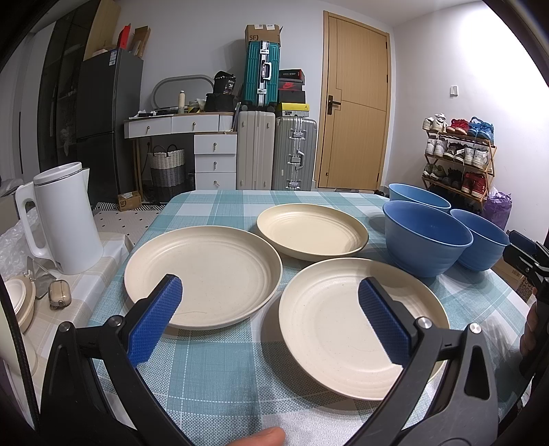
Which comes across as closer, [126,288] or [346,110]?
[126,288]

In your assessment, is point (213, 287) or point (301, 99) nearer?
point (213, 287)

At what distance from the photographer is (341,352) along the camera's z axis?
0.17 meters

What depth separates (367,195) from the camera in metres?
0.69

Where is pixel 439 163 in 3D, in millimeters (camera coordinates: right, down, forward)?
(1663, -493, 1503)

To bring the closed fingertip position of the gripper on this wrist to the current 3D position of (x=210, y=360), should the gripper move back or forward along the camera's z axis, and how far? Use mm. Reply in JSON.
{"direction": "forward", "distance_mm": 28}

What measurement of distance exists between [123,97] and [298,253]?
2.12 meters

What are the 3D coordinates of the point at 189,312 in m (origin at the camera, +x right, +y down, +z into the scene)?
(-0.090, 0.112, 0.209)

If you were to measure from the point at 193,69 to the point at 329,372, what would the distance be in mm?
2443

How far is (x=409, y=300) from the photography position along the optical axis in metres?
0.22

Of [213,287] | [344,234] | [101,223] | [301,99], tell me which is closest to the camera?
[213,287]

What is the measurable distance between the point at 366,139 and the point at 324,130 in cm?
61.4

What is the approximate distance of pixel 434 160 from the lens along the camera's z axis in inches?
62.35

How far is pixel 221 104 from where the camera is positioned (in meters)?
1.63

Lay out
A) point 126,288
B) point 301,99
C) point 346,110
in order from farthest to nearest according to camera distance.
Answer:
1. point 346,110
2. point 301,99
3. point 126,288

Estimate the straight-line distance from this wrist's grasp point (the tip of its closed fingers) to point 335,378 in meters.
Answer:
0.12

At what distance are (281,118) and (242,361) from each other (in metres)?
1.81

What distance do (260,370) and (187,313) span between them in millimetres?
104

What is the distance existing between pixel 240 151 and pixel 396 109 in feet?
7.54

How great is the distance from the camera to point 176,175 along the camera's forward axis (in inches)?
70.94

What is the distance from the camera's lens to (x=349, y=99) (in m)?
2.19

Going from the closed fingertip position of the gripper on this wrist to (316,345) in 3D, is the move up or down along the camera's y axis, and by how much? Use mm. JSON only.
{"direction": "down", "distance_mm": 95}

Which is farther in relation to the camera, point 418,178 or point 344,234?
point 418,178

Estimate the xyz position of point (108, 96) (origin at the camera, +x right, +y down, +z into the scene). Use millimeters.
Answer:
(-1426, -1044, 1241)

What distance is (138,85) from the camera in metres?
1.63

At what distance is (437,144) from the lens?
4.383 feet

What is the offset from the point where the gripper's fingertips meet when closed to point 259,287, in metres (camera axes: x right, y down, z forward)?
(-0.011, 0.059, 0.126)
